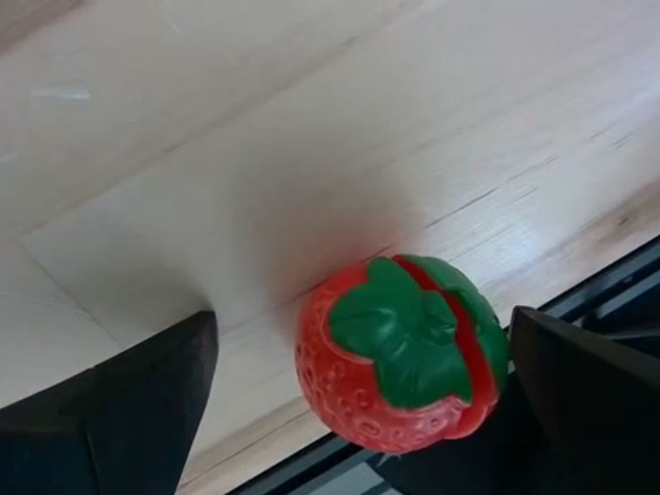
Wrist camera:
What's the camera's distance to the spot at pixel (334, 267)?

11.1 centimetres.

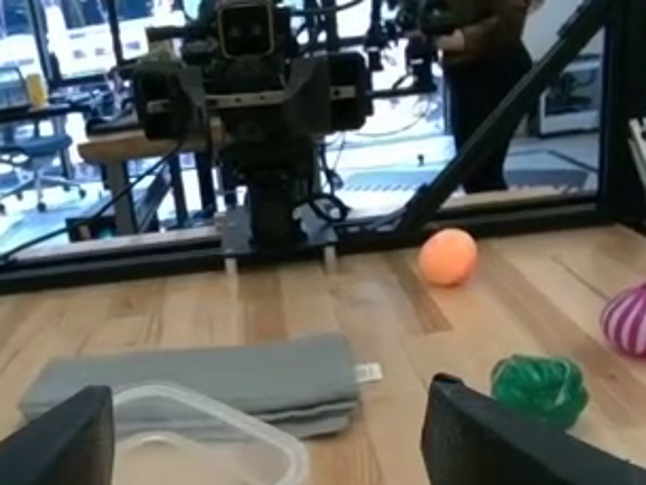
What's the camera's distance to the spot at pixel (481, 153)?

74.4 centimetres.

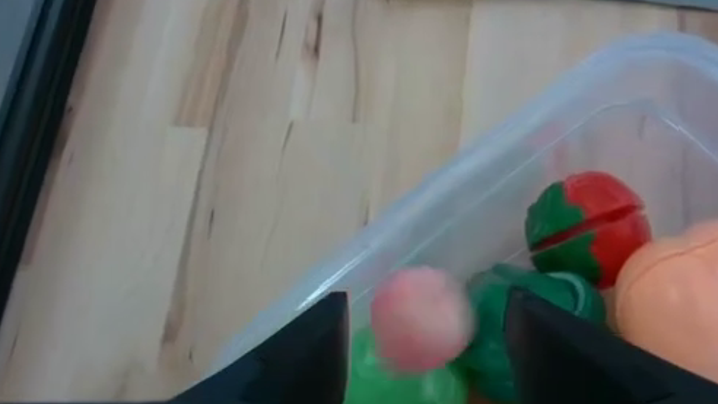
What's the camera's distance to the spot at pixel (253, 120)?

25.9 centimetres.

